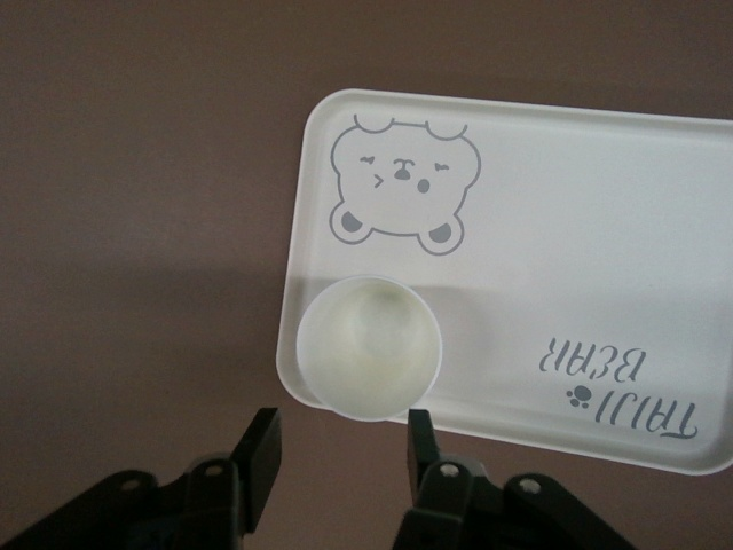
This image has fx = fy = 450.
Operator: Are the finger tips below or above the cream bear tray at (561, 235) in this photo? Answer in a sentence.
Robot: The finger tips appear below the cream bear tray at (561, 235) in the photo.
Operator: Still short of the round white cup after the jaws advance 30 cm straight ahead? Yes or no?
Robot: no
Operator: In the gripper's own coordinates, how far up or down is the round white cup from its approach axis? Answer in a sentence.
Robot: The vertical component of the round white cup's offset from the gripper axis, in the wrist image, is 0.4 cm up.
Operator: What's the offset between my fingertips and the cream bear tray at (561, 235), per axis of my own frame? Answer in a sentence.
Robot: The arm brings its fingertips to the cream bear tray by translating the gripper 13.8 cm right, 8.0 cm up and 13.8 cm forward.
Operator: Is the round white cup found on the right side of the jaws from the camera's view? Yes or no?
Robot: yes
